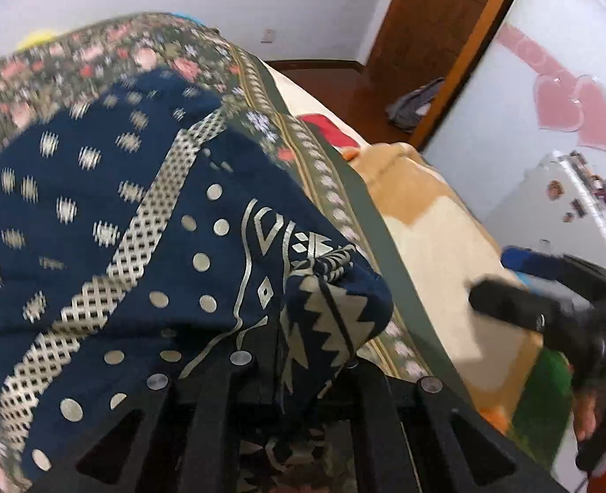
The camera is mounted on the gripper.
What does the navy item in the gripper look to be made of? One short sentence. It looks like soft woven fabric.
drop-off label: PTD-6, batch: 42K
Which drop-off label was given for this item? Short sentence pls The drop-off label is PTD-6.
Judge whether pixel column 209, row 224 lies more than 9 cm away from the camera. yes
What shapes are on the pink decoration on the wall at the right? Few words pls Hearts
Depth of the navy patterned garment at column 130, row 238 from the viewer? Its depth is about 10.5 cm.
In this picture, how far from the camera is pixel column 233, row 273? Around 12.1 cm.
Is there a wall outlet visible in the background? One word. Yes
